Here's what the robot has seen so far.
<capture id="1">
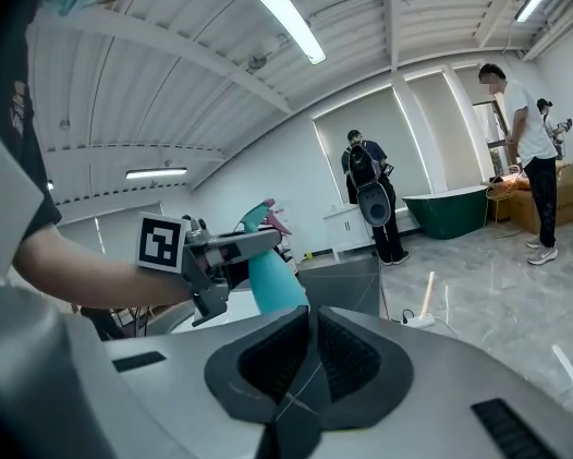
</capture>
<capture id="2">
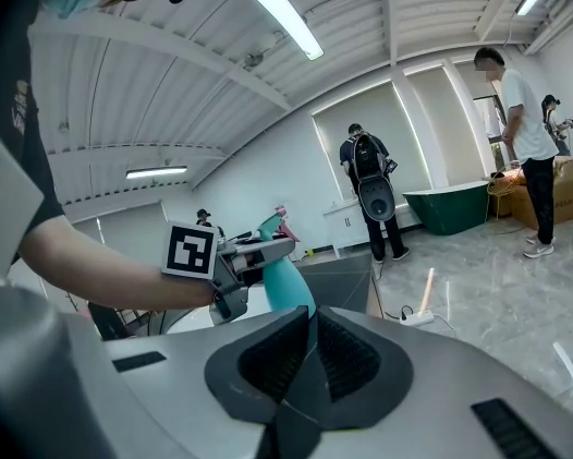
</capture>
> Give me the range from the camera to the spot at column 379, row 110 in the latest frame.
Maybe 2.12 m.
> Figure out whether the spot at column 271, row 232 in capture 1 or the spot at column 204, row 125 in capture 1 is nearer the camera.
The spot at column 271, row 232 in capture 1 is closer to the camera.
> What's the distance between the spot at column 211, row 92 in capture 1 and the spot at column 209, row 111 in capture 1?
It comes to 0.42 m.
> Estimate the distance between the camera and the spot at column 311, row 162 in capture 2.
About 2.91 m.
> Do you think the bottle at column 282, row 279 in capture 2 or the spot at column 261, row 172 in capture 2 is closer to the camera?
The bottle at column 282, row 279 in capture 2 sits closer.
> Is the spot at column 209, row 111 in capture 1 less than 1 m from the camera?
No
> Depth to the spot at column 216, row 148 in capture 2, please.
Depth: 3.45 m.
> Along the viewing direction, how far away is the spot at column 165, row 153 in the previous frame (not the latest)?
Roughly 2.56 m.
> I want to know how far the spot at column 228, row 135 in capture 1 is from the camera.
I'd estimate 3.08 m.
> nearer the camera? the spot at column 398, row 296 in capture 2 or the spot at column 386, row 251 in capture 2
Looks like the spot at column 398, row 296 in capture 2.
